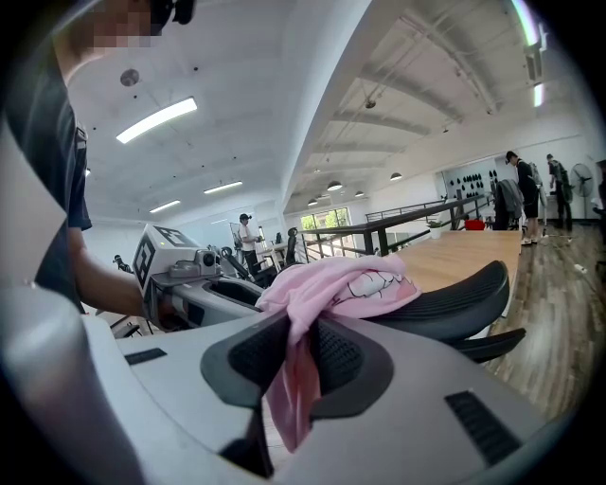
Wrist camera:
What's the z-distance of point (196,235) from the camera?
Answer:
490.6 cm
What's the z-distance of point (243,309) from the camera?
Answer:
11.6 cm
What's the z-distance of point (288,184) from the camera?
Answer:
339.9 cm
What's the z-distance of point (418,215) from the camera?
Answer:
116.8 cm
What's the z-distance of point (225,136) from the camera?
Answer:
296.8 cm
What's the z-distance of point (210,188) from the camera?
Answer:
401.2 cm
